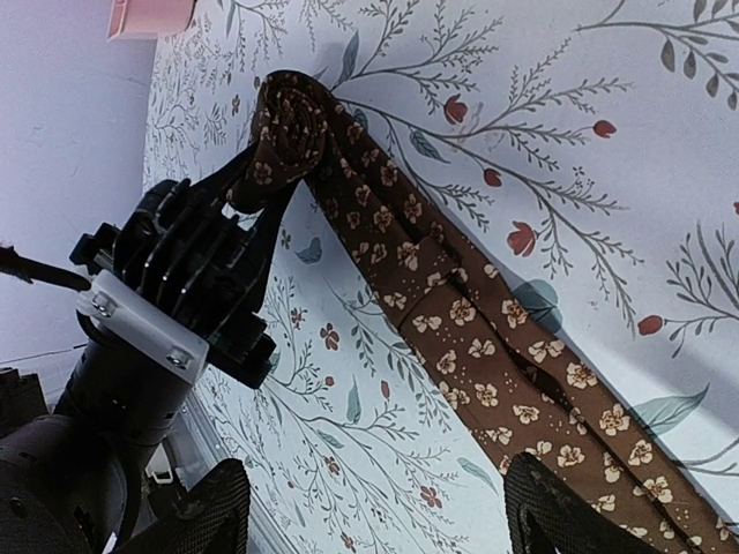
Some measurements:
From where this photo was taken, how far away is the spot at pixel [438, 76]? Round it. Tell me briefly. Close to 0.14 m.
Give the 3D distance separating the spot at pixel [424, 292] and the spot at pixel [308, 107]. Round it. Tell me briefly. I get 0.11 m.
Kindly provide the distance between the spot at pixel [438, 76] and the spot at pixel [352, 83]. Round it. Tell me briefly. Best guess: 0.05 m.
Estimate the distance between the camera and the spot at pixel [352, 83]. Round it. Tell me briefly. Roughly 0.18 m.
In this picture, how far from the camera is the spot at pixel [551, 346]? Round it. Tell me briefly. About 0.12 m.
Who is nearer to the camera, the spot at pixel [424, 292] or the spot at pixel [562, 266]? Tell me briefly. the spot at pixel [562, 266]
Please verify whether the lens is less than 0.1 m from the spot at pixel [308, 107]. no
